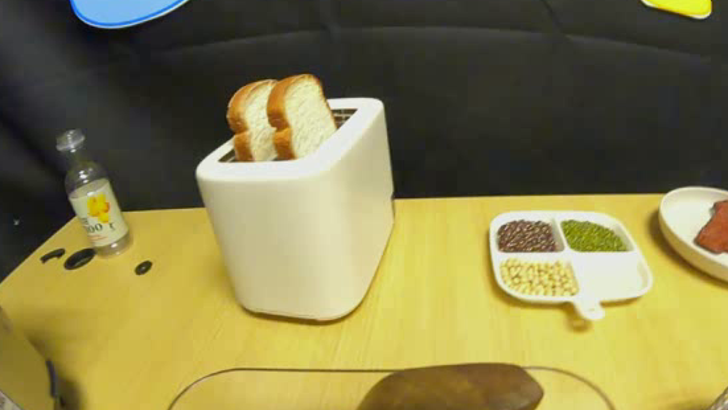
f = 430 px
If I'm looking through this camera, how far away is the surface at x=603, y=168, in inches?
24.7 in
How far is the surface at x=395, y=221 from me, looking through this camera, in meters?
0.514 m
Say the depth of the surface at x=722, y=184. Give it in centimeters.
63.2 cm
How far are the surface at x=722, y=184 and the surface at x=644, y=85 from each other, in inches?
13.0 in
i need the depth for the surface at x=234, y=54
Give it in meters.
0.552 m
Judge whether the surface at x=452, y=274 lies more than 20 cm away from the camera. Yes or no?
yes
